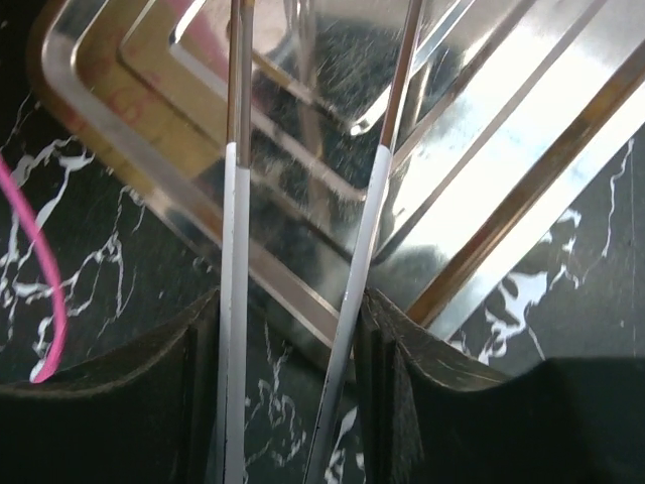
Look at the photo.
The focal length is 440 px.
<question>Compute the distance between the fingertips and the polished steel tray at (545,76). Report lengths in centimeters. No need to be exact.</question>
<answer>Around 14 centimeters, I'd say.</answer>
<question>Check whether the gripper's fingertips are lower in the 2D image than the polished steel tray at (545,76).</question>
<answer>Yes.</answer>
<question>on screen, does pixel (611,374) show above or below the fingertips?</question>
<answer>Pixel (611,374) appears below the fingertips in the picture.</answer>
